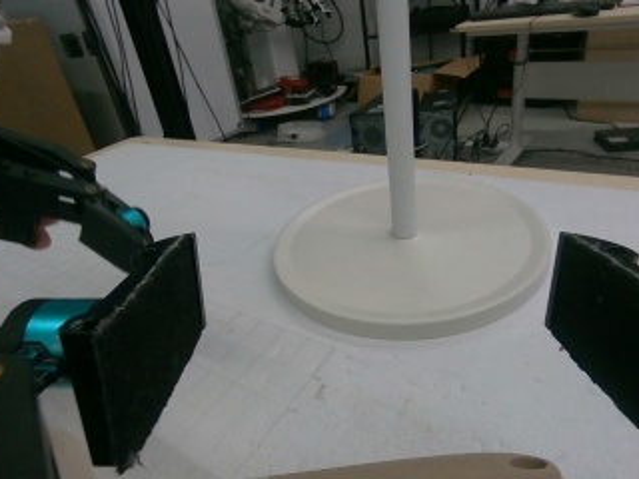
> What's the z-distance of point 502,294 from the camera? Use cm. Digits only.
25.9
> What's the z-distance of point 342,300 from the camera? Use cm. Digits only.
27.9
> What's the z-distance of point 300,88 from the camera? Use cm. Digits only.
316.5
> What's the z-distance of point 636,30 from the camera? Use cm. Digits only.
183.1
> What's the z-distance of point 312,288 from the camera? Use cm. Digits only.
29.4
> What's the z-distance of point 276,246 from the camera? Use cm. Digits only.
34.8
